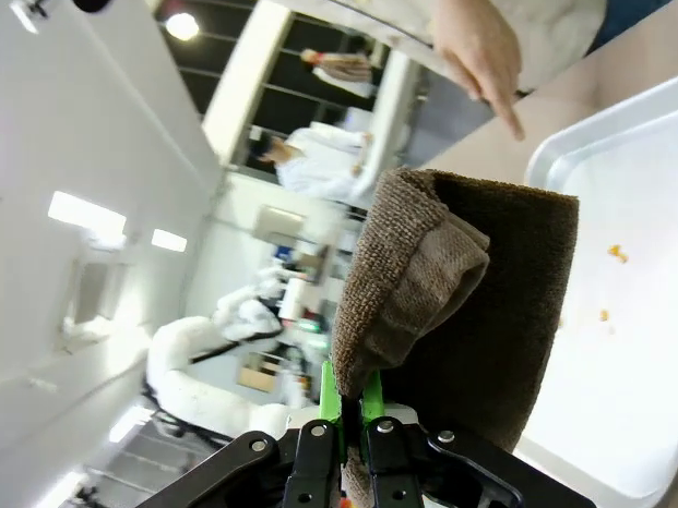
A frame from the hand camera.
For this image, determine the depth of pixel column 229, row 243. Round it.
I'd estimate 595 cm.
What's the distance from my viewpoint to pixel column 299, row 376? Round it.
Looks like 268 cm.
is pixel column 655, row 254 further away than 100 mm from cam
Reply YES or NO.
YES
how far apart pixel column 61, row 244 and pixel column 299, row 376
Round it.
About 190 cm, straight-line.
